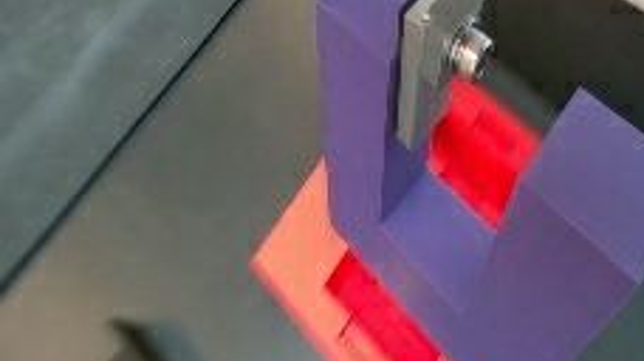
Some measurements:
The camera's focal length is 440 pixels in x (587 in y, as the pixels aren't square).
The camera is 17.1 in above the work surface.
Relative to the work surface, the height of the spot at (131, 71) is 1.1 in.
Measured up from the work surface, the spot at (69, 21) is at 3.0 in.
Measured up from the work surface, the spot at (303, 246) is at 2.1 in.
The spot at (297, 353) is 0.0 in above the work surface.
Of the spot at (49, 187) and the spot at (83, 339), the spot at (83, 339) is lower.
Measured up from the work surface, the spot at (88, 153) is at 0.6 in.
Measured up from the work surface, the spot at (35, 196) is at 1.0 in.
